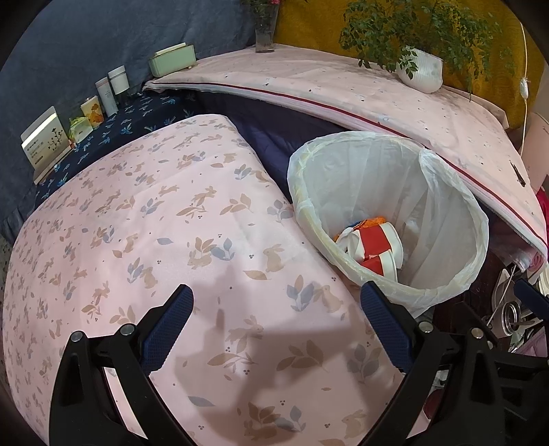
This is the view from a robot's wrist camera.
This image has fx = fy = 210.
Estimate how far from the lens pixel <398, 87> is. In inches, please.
Pixel <398, 87> sits about 16.6 in away.

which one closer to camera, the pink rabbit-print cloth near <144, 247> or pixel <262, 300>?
Looks like pixel <262, 300>.

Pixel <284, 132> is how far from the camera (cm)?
The depth is 60.6 cm.

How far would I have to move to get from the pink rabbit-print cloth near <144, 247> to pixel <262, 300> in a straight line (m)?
It's about 0.137 m.

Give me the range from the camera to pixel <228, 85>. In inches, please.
Around 16.4 in.

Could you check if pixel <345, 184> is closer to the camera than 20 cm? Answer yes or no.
No.

